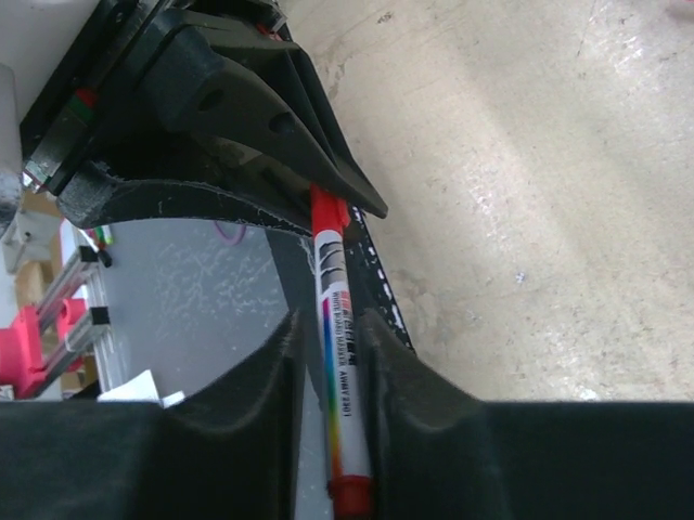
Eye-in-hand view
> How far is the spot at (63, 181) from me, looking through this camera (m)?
0.122 m
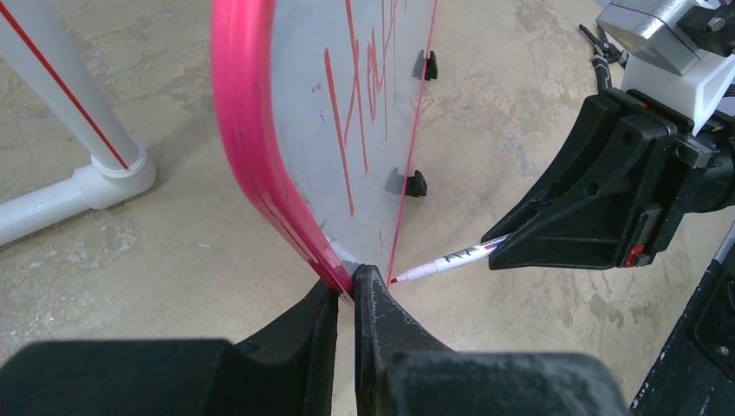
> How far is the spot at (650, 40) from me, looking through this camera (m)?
0.173 m
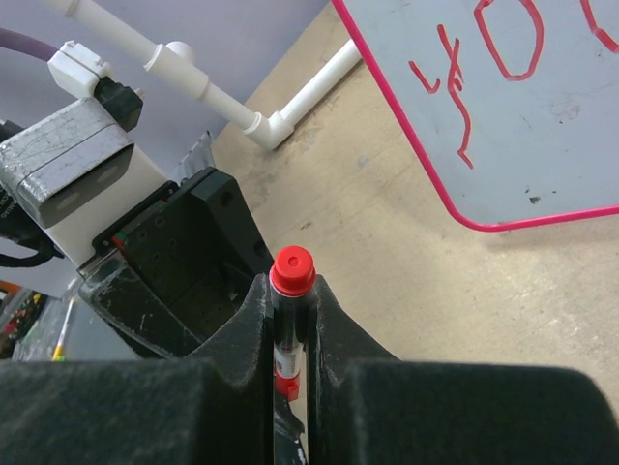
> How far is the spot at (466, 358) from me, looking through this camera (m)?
0.274 m
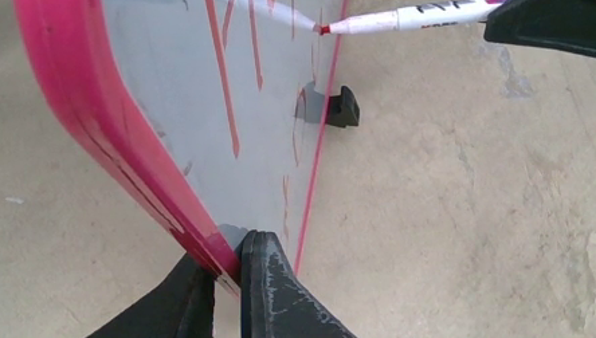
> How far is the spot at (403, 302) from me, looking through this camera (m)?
0.357 m
